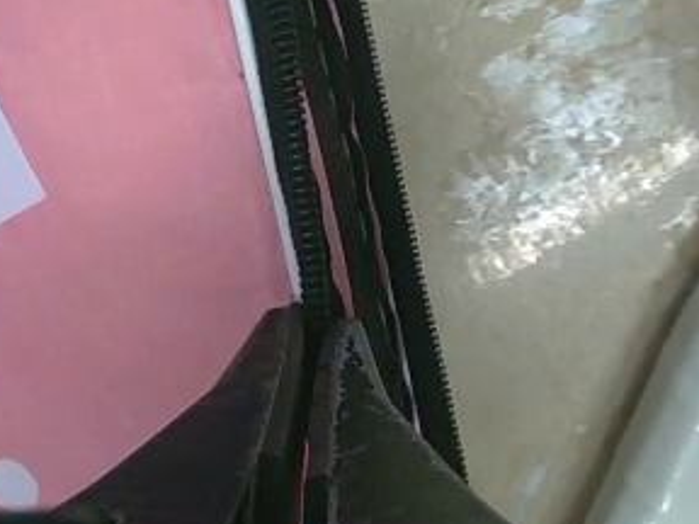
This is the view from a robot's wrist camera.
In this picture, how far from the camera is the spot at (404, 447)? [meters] 0.095 meters
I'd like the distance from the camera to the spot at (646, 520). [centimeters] 20.4 centimeters
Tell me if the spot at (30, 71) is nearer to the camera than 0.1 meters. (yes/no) no
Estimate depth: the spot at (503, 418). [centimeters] 22.1 centimeters
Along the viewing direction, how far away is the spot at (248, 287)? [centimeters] 14.7 centimeters
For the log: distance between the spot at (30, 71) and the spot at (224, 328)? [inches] 2.1 inches
